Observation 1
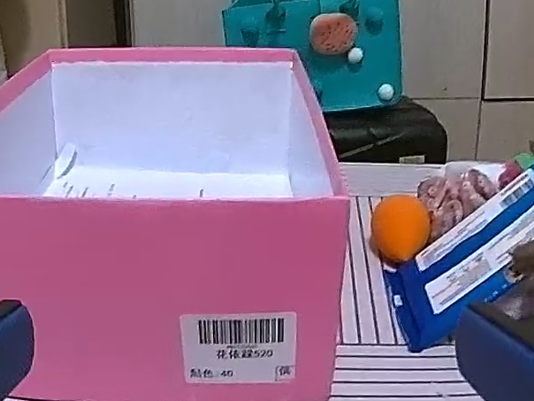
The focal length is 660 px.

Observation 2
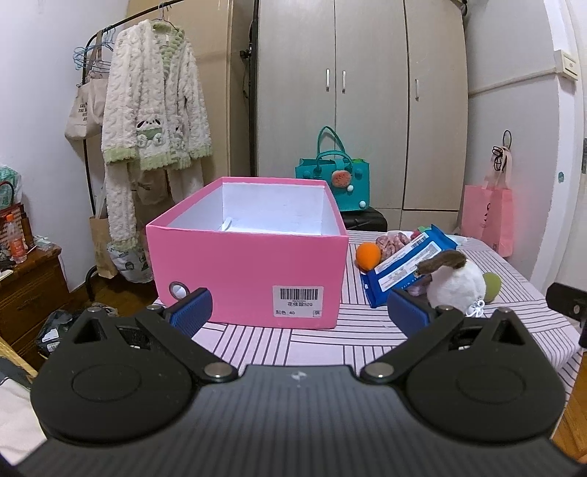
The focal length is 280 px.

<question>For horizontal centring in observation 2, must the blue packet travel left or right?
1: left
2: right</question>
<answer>1: left</answer>
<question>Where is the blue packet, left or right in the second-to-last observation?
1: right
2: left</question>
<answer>1: right</answer>
